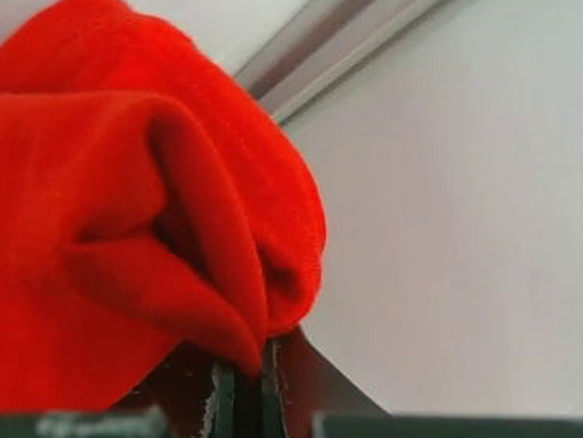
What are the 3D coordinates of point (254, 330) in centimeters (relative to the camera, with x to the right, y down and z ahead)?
(-0.7, 2.0, 11.1)

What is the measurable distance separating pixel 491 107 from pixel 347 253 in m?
0.10

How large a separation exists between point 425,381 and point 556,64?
0.456 ft

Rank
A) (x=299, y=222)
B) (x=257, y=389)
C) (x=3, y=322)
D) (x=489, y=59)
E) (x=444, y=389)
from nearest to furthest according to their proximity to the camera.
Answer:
1. (x=257, y=389)
2. (x=299, y=222)
3. (x=3, y=322)
4. (x=489, y=59)
5. (x=444, y=389)

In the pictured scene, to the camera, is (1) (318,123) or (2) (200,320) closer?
(2) (200,320)

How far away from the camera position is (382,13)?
0.767 feet

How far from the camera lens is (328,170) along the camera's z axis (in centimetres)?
29.2

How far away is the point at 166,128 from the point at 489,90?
0.15m

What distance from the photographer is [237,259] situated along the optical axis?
0.10 metres

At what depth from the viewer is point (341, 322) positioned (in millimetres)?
306

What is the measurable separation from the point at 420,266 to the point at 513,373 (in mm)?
54

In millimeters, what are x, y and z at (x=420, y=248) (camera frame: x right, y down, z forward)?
(53, 12, 259)

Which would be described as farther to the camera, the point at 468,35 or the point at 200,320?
the point at 468,35

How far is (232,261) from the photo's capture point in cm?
10.4

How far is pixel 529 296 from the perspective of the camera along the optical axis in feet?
0.74

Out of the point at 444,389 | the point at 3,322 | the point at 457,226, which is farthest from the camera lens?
the point at 444,389

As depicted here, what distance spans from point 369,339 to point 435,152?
0.10 metres

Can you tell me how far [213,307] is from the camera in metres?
0.10

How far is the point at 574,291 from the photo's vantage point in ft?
0.70

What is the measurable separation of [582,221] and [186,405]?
167mm

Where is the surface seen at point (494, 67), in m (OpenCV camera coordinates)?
(0.069, -0.052, 0.218)

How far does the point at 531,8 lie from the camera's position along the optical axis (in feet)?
0.67

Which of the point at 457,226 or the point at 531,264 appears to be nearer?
the point at 531,264
